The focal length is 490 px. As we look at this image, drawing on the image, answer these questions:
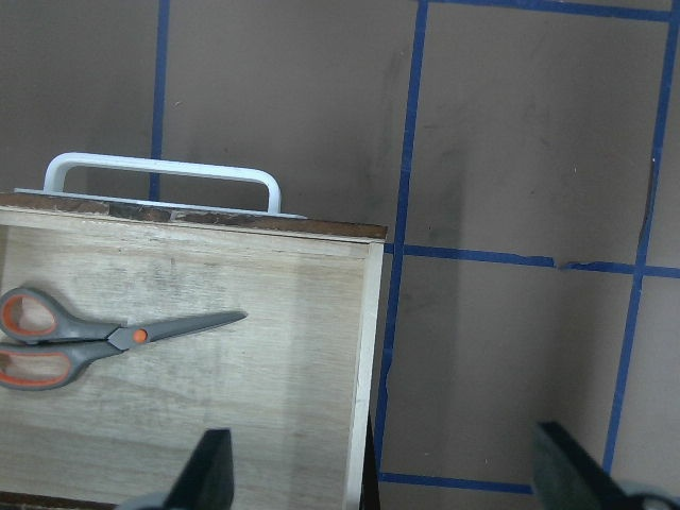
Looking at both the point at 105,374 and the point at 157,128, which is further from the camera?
the point at 157,128

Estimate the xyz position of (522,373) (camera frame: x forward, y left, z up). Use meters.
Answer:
(0.494, -0.181, -0.117)

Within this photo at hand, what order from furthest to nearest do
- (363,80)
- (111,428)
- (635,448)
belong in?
1. (635,448)
2. (363,80)
3. (111,428)

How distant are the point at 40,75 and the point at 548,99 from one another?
0.483 meters

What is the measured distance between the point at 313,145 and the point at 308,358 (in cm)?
20.8

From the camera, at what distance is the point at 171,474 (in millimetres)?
375

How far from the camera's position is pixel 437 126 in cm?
46.8

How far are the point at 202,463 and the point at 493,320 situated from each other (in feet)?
1.341

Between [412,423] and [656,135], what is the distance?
0.365m

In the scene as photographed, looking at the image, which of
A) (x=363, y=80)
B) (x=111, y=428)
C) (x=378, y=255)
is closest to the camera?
(x=378, y=255)

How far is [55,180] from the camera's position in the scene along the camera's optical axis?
1.128ft

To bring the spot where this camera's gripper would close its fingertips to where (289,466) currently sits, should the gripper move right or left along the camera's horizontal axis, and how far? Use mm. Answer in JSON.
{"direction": "left", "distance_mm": 52}

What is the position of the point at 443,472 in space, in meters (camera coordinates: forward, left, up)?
(0.506, -0.105, -0.221)

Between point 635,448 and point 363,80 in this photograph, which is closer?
point 363,80

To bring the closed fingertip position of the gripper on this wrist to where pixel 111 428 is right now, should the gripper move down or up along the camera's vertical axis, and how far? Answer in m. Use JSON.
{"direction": "down", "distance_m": 0.073}

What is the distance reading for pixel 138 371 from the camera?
1.236ft

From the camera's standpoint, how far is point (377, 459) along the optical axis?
1.659 ft

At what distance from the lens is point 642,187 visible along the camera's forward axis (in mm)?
471

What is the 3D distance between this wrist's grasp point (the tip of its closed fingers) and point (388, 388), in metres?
0.347

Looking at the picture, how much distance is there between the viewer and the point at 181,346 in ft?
1.237

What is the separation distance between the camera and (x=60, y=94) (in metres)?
0.471

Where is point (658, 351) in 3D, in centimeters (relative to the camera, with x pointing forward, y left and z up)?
(48.9, -31.5, -9.4)

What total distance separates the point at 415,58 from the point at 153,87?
0.820 ft

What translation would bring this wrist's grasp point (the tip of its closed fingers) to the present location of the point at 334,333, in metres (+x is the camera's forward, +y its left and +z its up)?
(0.217, 0.018, 0.000)

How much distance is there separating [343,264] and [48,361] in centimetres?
23.8

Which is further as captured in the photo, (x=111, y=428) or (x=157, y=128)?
(x=157, y=128)

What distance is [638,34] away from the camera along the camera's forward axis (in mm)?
455
